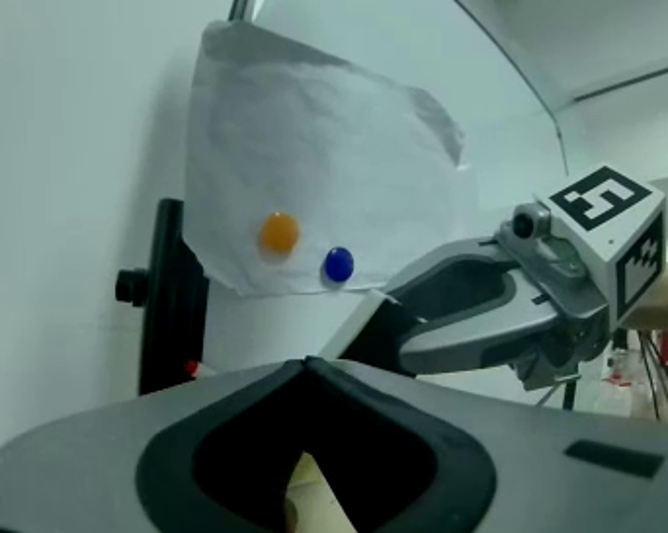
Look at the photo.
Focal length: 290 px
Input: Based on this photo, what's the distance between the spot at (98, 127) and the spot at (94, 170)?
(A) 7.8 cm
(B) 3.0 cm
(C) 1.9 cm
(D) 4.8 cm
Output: (B)
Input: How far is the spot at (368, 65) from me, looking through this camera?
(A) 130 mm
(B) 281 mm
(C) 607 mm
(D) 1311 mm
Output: (B)
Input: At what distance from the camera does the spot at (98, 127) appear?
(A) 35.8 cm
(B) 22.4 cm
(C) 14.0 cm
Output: (C)
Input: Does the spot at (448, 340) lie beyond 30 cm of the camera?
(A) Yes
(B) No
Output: (B)
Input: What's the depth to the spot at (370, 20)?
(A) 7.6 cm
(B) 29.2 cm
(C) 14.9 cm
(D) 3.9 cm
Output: (B)
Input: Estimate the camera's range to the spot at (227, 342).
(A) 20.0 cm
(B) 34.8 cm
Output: (A)
